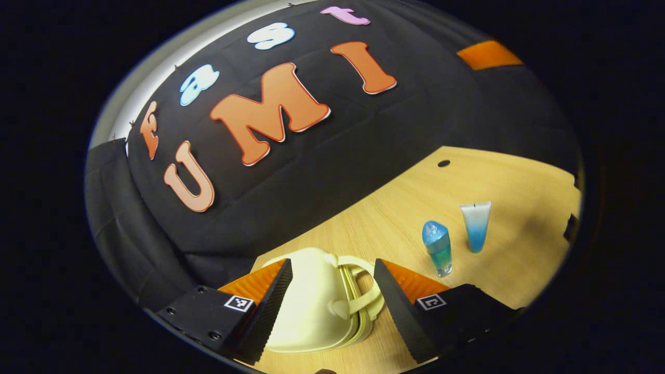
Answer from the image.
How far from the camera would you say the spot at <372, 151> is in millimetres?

Somewhere near 595 millimeters.

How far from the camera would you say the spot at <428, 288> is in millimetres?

Somewhere near 76 millimeters.

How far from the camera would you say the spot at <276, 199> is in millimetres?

Somewhere near 612 millimeters.

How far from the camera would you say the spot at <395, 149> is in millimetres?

Somewhere near 595 millimeters.

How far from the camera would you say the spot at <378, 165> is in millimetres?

Somewhere near 623 millimeters.

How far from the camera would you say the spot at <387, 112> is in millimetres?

Somewhere near 533 millimeters.

